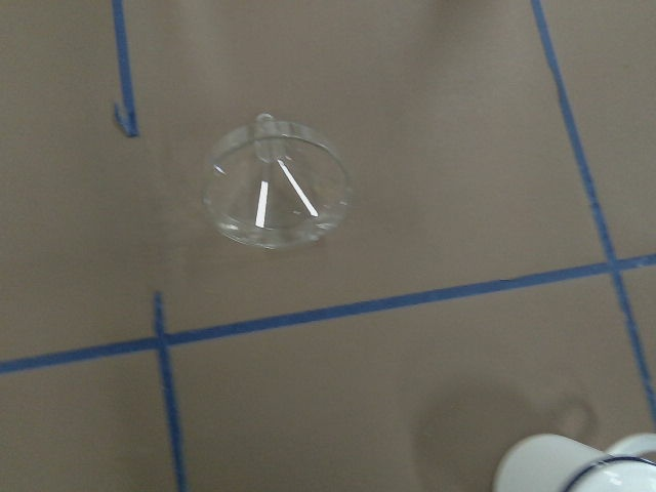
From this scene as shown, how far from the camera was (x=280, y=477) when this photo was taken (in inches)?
14.70

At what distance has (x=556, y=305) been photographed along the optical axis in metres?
0.412

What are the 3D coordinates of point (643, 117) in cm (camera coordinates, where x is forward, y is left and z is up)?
(44.9, -29.8, 12.5)

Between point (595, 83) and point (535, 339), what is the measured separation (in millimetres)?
252

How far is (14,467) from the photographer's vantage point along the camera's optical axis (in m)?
0.365

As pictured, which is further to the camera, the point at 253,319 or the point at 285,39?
the point at 285,39

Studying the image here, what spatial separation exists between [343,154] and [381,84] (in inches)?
3.05

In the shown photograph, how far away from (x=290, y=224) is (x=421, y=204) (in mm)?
117

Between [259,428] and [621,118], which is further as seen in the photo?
[621,118]

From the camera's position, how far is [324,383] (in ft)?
1.275

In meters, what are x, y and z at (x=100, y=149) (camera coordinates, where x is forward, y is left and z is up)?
(0.414, 0.198, 0.087)

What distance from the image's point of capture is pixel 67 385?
0.377 meters

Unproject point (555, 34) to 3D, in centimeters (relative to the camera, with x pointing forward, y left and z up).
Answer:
(46.0, -21.9, 20.8)

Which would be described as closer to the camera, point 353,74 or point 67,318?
point 67,318

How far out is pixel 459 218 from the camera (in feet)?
1.380

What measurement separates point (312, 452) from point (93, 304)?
21.3 cm

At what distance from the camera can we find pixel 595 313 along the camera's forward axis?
1.355ft

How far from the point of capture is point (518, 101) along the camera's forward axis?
444mm

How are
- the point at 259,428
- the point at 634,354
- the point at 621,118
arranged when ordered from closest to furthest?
the point at 259,428 < the point at 634,354 < the point at 621,118

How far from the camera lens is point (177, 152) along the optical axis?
417mm

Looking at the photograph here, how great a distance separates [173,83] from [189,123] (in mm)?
41

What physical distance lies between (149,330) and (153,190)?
11.9 centimetres

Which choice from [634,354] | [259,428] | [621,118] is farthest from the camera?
[621,118]
